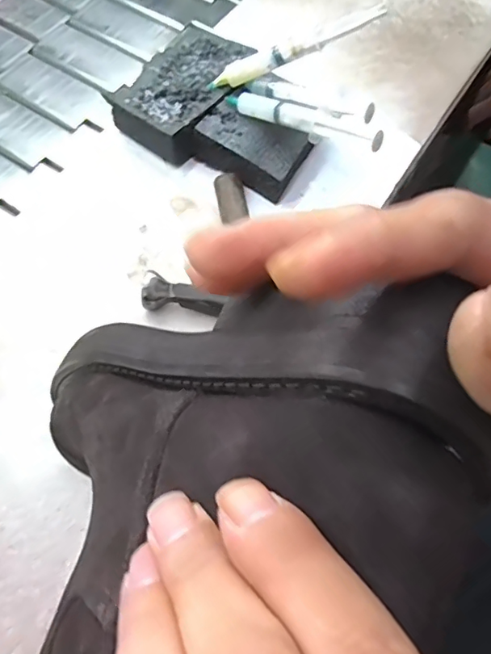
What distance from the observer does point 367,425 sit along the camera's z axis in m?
0.120

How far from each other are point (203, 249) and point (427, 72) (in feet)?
1.556

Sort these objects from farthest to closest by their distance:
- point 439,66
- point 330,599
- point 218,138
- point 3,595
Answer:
point 439,66
point 218,138
point 3,595
point 330,599

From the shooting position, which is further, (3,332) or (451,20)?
(451,20)

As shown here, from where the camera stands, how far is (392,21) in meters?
0.525

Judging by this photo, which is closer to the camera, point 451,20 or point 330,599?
point 330,599

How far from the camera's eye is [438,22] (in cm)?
53.0

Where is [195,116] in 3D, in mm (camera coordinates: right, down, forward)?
(-42, -176, 420)

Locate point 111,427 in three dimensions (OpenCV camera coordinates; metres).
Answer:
(-0.051, 0.038, 0.190)

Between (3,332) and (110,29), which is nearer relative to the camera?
(3,332)

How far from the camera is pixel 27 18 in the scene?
59.9cm

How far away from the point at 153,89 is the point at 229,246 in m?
0.363

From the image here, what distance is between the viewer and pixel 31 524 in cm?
32.1

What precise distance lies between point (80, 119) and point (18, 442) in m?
0.360

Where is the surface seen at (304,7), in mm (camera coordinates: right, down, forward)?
(61, -330, 520)

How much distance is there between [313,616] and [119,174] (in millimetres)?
416

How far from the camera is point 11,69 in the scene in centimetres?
56.8

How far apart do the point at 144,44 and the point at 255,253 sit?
56.3 centimetres

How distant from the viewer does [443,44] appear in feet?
1.698

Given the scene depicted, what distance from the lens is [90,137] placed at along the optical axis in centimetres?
51.6

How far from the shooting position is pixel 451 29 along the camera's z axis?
0.528m

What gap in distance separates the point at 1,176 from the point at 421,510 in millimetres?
519

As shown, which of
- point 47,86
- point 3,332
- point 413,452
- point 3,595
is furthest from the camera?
point 47,86
